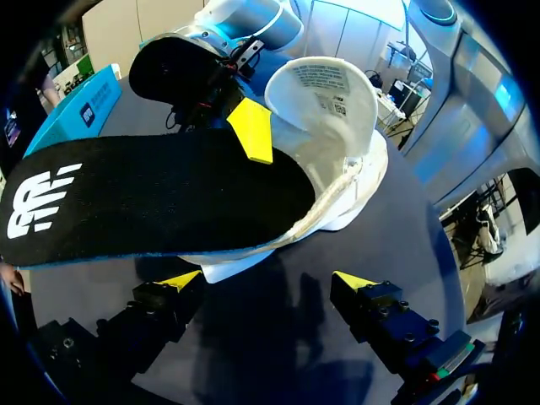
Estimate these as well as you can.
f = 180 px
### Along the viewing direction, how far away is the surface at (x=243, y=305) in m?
0.158 metres

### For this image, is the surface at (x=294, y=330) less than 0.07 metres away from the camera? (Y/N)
N

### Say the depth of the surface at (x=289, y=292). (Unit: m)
0.167 metres

